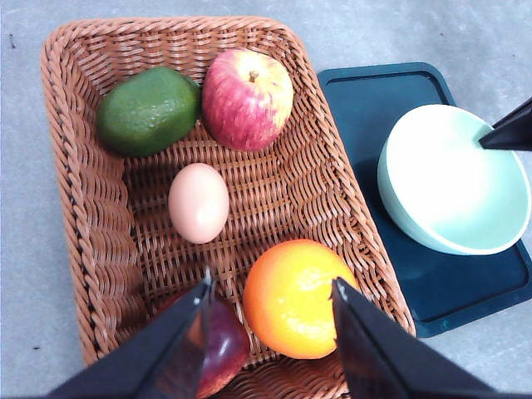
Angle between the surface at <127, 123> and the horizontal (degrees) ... 37
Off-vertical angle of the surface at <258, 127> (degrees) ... 18
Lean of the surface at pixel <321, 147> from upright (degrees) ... 24
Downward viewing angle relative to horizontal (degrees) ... 65
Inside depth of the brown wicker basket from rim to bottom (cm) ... 5.6
